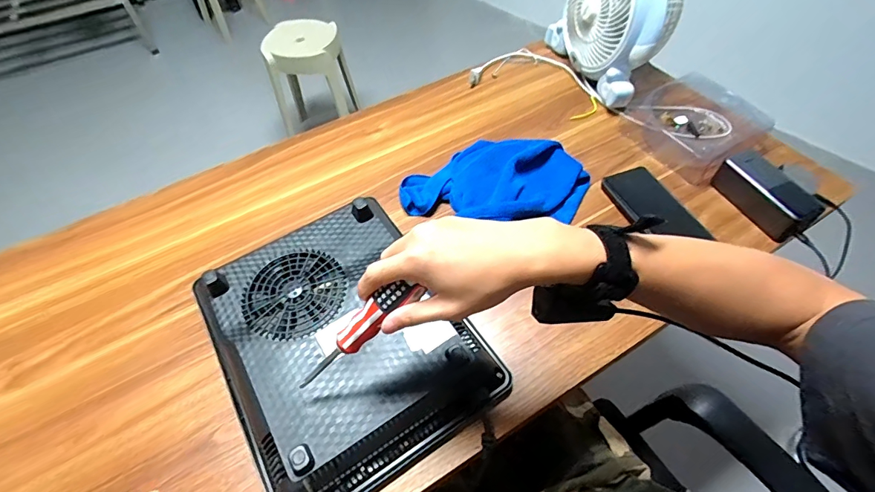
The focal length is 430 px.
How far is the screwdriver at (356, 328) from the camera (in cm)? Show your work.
Opposite edges: (299, 387), (421, 286)
True span across the line of sight ≈ 14.1 cm
Span in the image = √((421 - 299)² + (387 - 286)²) = 158 px
Distance = focal length · true span / span in the image = 430 · 14.1 / 158 = 38.4 cm
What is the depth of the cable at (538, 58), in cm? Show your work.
Opposite edges: (468, 82), (600, 97)
True span across the line of sight ≈ 26.2 cm
Span in the image = √((600 - 468)² + (97 - 82)²) = 133 px
Distance = focal length · true span / span in the image = 430 · 26.2 / 133 = 84.7 cm
